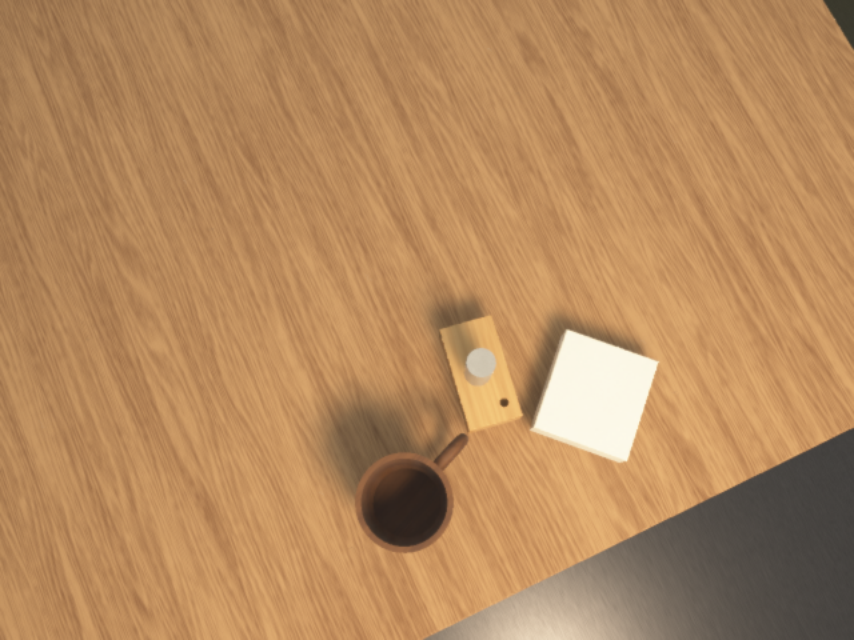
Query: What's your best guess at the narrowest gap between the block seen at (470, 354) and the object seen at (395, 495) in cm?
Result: 0.8 cm
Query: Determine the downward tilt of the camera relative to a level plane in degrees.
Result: 78 degrees
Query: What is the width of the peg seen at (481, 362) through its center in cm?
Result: 2.2 cm
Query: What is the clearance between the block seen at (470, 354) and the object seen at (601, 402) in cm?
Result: 1.1 cm
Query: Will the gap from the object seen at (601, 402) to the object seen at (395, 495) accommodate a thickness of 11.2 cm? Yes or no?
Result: no
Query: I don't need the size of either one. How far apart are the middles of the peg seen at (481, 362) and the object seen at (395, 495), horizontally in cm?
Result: 11.9 cm
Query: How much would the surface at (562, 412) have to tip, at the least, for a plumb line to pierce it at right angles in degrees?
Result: 0 degrees
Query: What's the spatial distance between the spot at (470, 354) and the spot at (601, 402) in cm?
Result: 12.5 cm
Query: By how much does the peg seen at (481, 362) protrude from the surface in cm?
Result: 5.3 cm
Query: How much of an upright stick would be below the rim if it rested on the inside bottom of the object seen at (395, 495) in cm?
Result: 8.1 cm
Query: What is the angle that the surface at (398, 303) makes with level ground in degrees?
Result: 0 degrees
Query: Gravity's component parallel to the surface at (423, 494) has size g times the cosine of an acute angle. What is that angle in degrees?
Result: 90 degrees
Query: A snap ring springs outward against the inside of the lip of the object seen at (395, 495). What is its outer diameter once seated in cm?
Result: 6.4 cm
